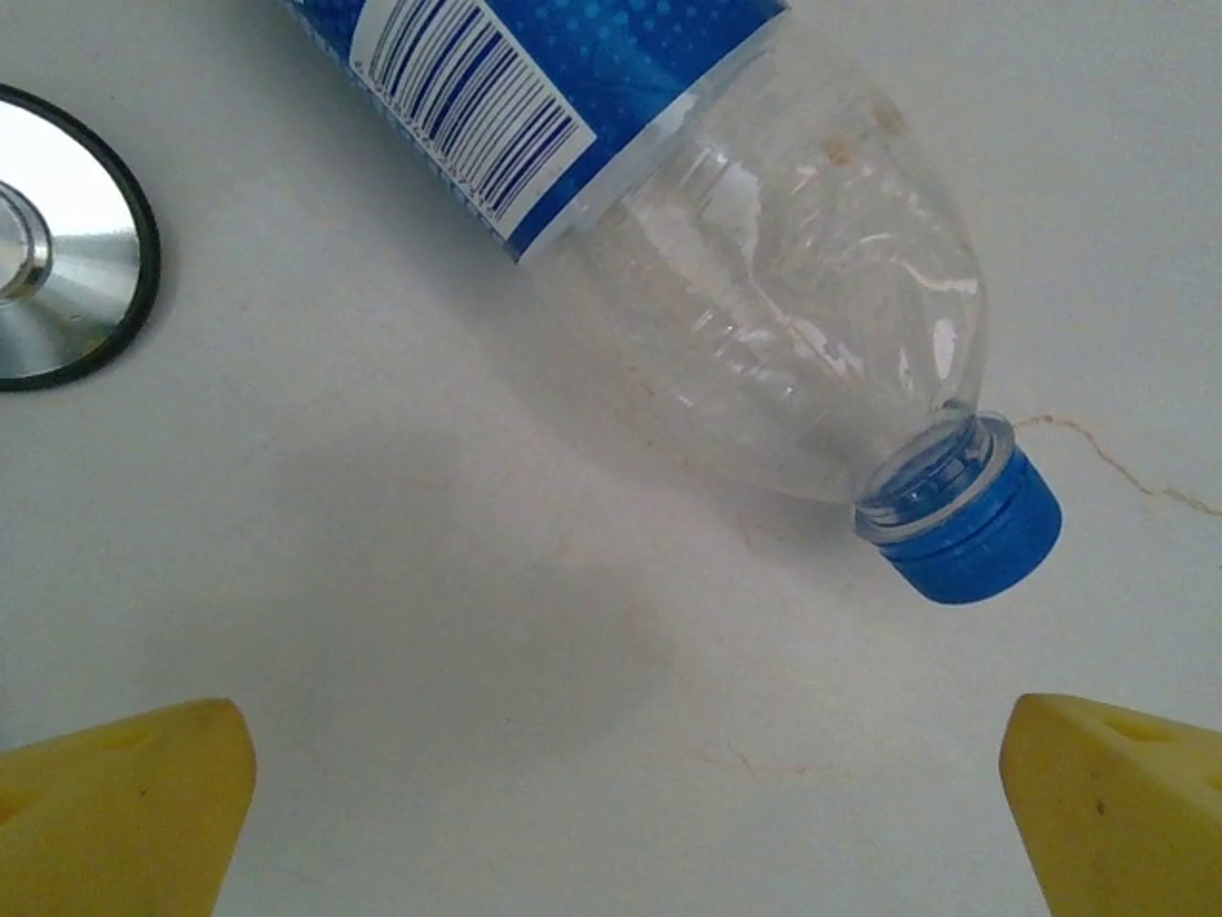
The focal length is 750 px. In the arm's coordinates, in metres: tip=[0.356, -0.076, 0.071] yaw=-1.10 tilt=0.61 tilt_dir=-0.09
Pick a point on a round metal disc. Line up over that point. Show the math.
Round metal disc: pixel (58, 239)
Going straight down, the gripper lands at: (528, 657)
Error right in the picture ≈ -0.075 m
Error up in the picture ≈ 0.071 m
Picture right, in the arm's axes = (cos(yaw), sin(yaw)) = (cos(-1.10), sin(-1.10)) = (0.454, -0.891)
Picture up, in the arm's axes = (-sin(yaw), cos(yaw)) = (0.891, 0.454)
Move = error right × picture right + error up × picture up = -0.075 × (0.454, -0.891) + 0.071 × (0.891, 0.454) = (0.029, 0.099) m
Goal = tip + move = (0.356, -0.076) + (0.029, 0.099) = (0.385, 0.023) m
Distance to move = √(0.029² + 0.099²) = 0.103 m
Lined up to begin with (within 0.02 m)? 0.103 ≥ 0.02, so no
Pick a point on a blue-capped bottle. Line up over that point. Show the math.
Blue-capped bottle: pixel (764, 285)
Going straight down, the gripper lands at: (528, 657)
Error right in the picture ≈ 0.024 m
Error up in the picture ≈ 0.060 m
Picture right, in the arm's axes = (cos(yaw), sin(yaw)) = (cos(-1.10), sin(-1.10)) = (0.454, -0.891)
Picture up, in the arm's axes = (-sin(yaw), cos(yaw)) = (0.891, 0.454)
Move = error right × picture right + error up × picture up = 0.024 × (0.454, -0.891) + 0.060 × (0.891, 0.454) = (0.064, 0.006) m
Goal = tip + move = (0.356, -0.076) + (0.064, 0.006) = (0.420, -0.070) m
Distance to move = √(0.064² + 0.006²) = 0.064 m
Lined up to begin with (within 0.02 m)? 0.064 ≥ 0.02, so no
